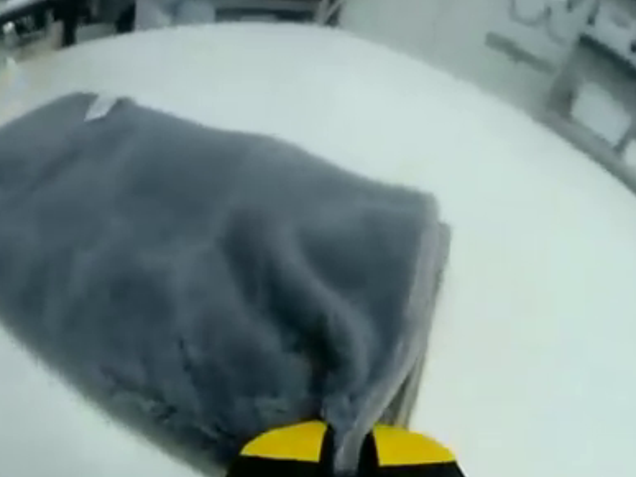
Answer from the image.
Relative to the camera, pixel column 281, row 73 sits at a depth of 473 mm.
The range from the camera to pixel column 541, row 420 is 141 mm.
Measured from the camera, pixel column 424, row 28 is 2245 mm away.
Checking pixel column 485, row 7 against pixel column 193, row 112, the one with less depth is pixel column 193, row 112.
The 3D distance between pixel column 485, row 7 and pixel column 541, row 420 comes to 2716 mm.
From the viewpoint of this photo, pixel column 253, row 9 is 2057 mm away.
